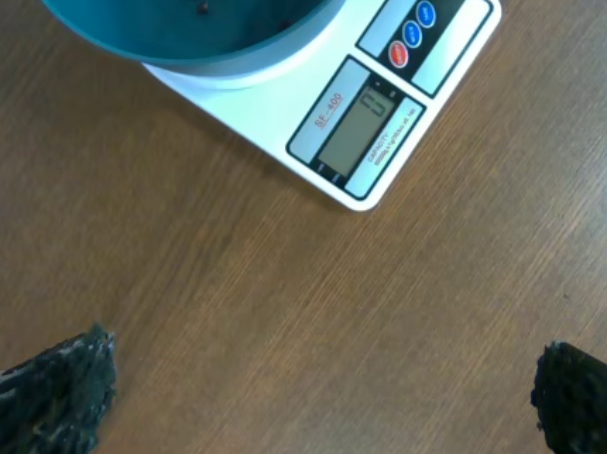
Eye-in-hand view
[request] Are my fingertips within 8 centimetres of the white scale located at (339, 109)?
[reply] no
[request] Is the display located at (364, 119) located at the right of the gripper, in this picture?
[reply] yes
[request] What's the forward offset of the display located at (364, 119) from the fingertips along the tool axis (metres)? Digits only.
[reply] 0.192
